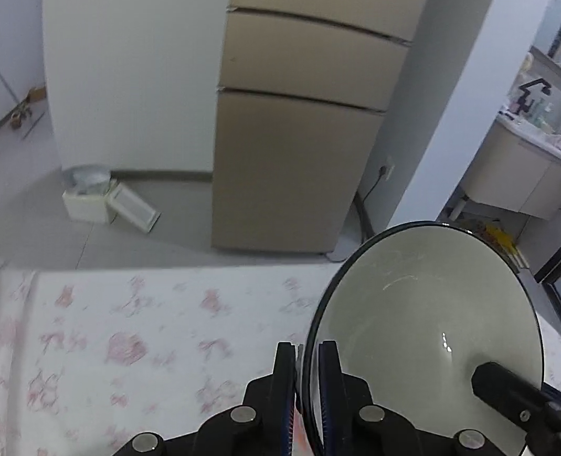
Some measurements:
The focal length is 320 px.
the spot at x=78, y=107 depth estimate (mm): 1307
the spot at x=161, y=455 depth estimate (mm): 57
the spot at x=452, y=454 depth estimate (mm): 55
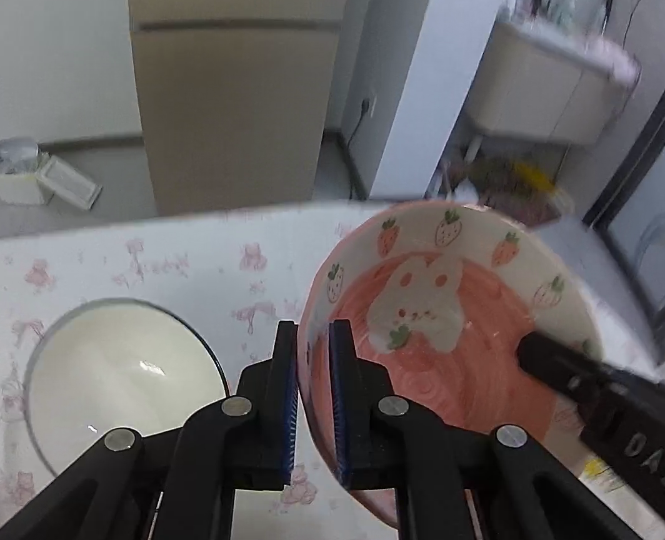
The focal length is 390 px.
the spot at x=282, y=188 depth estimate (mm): 1199
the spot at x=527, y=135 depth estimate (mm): 1313
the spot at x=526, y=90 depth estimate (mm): 1115
